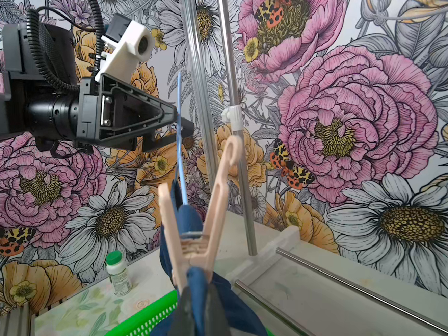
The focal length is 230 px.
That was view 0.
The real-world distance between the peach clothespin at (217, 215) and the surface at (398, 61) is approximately 539 millimetres.
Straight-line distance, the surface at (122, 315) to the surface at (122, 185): 357 millimetres.
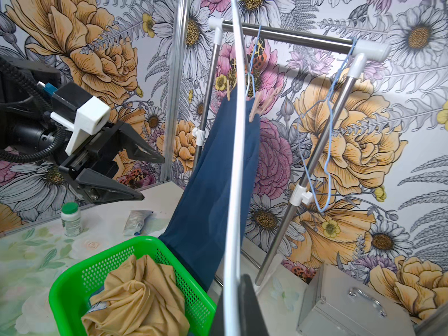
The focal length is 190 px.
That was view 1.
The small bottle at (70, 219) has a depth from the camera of 638 millimetres.
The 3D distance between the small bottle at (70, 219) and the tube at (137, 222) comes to 193 millimetres.
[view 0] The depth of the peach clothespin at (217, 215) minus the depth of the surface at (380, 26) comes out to -376 millimetres.
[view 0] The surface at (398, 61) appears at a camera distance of 472 millimetres.
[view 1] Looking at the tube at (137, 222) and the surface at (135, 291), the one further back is the tube at (137, 222).
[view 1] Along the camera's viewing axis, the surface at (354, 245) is 587 millimetres out.
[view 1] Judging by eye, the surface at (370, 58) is 328 millimetres from the camera.
